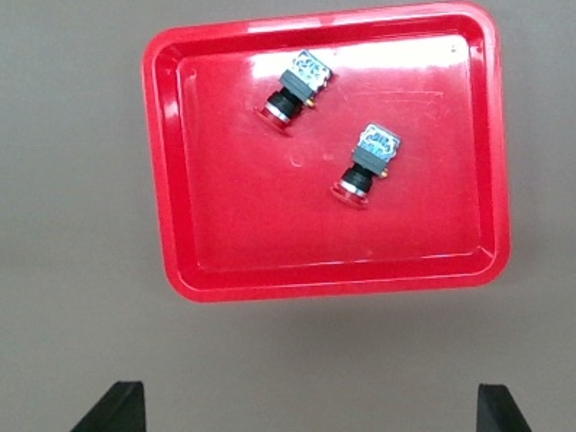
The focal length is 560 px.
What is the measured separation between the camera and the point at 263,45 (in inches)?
21.09

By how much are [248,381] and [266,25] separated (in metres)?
0.361

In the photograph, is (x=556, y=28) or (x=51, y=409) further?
(x=51, y=409)

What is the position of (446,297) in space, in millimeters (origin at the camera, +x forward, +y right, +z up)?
(554, 159, -82)

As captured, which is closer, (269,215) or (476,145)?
(476,145)

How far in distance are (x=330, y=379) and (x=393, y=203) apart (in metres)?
0.194

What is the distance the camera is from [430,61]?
1.697ft

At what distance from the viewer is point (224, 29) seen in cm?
51.8

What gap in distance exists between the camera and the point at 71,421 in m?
0.647

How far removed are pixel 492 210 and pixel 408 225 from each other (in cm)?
8.3

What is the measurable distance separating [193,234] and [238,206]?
0.055m

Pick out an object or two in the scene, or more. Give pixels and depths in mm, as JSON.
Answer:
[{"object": "red plastic tray", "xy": [179, 179], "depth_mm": 568}]

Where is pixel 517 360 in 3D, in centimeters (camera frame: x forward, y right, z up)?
(55.2, 23.1, -14.5)

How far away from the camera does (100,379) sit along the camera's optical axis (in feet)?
2.076

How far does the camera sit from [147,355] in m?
0.619

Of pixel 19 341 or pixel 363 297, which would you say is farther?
pixel 19 341

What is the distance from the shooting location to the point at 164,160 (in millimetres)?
552

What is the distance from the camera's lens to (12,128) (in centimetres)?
60.2
